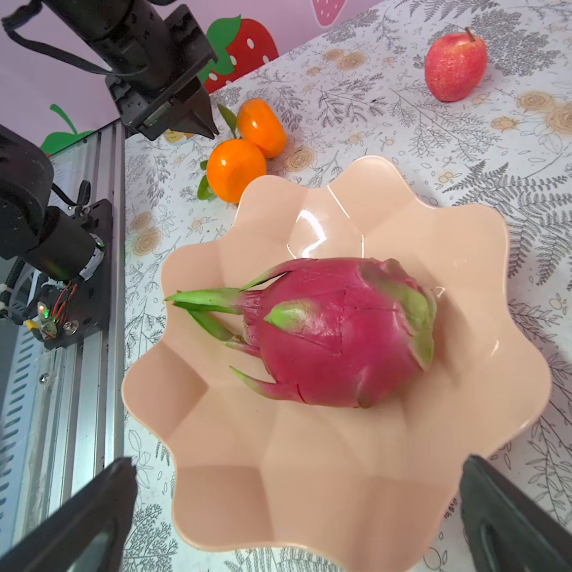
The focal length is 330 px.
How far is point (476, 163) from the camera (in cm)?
30.7
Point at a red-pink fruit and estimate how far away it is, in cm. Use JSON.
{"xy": [455, 64], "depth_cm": 32.2}
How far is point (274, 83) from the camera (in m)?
0.490
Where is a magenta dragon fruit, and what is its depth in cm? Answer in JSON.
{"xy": [336, 333], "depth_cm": 17.0}
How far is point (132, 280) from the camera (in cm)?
36.9
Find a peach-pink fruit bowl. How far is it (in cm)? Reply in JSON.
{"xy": [341, 487], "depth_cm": 18.4}
